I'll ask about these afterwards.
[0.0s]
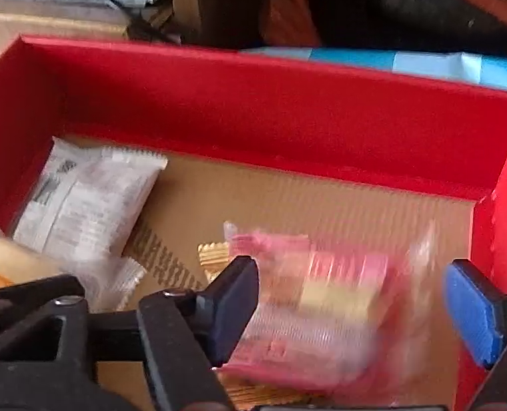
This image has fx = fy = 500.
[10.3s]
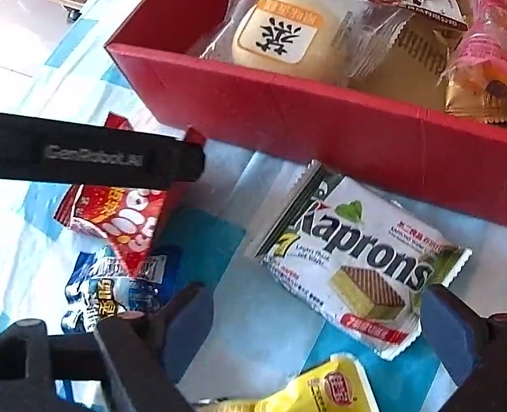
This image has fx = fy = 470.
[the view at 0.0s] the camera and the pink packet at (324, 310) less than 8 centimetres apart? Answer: No
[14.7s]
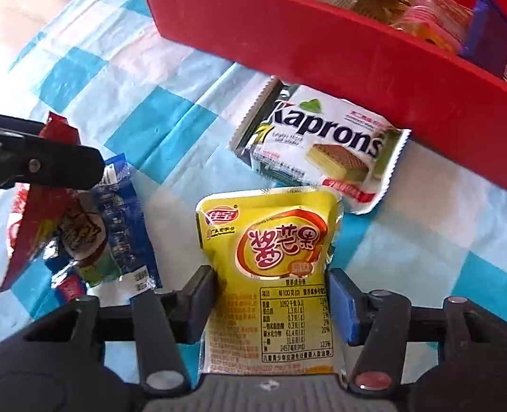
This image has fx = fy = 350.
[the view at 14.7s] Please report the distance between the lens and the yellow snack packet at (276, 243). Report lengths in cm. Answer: Its depth is about 13.8 centimetres.
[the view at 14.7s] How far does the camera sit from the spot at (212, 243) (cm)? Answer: Somewhere near 14.4 centimetres.
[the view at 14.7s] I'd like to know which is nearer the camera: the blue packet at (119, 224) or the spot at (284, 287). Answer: The spot at (284, 287) sits closer.
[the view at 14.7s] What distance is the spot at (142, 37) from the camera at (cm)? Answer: I'd say 25.2 centimetres.
